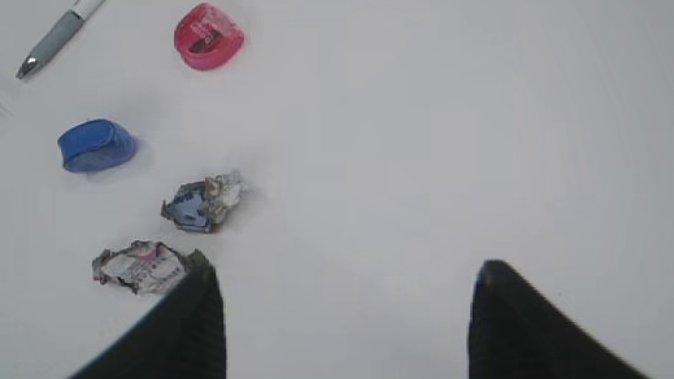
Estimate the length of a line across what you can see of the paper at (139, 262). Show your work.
True size ≈ 3.3 cm
Edges: (137, 295), (141, 240)
Size in pixels = √((141 - 137)² + (295 - 240)²) = 55 px
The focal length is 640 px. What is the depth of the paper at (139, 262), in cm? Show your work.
Distance from the camera = focal length × true size / size in pixels = 640 × 3.3 / 55 = 38.4 cm
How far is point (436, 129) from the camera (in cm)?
40.4
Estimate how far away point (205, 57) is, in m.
0.409
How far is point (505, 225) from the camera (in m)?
0.384
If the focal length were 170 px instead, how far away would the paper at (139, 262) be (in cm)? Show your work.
Distance from the camera = focal length × true size / size in pixels = 170 × 3.3 / 55 = 10.2 cm
